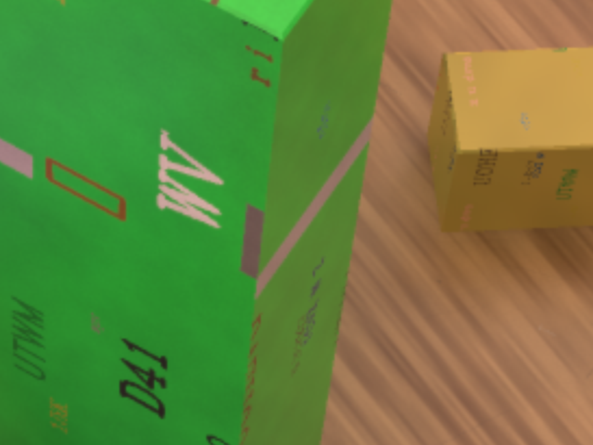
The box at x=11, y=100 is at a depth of 61.9 centimeters.
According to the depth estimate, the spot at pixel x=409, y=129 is 88.4 centimeters from the camera.
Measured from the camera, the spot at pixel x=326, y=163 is 62.6 centimeters away.
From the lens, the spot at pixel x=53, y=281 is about 67.5 centimeters away.
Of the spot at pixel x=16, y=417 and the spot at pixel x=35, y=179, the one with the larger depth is the spot at pixel x=16, y=417.
